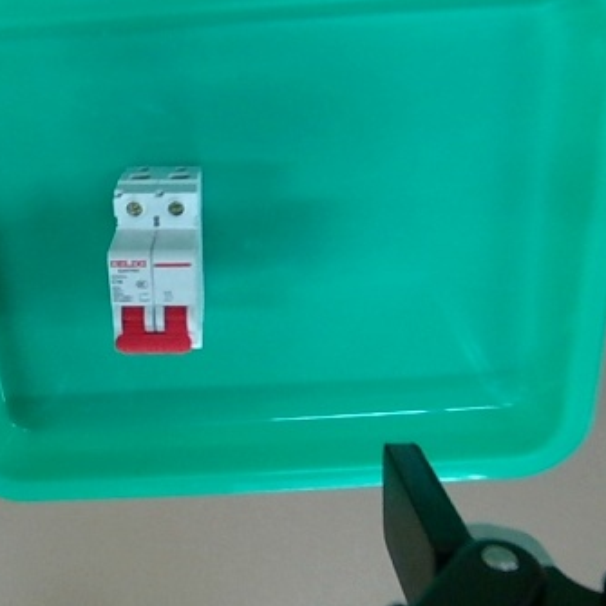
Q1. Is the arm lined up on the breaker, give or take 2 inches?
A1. yes

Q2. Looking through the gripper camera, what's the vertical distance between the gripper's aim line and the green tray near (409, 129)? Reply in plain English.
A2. Target offset 3 inches up.

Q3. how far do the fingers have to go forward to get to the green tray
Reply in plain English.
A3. Roughly 7 inches.

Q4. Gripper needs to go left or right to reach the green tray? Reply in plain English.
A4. From what I can see, right.

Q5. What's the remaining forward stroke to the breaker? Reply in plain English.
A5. I'd say 5 inches.

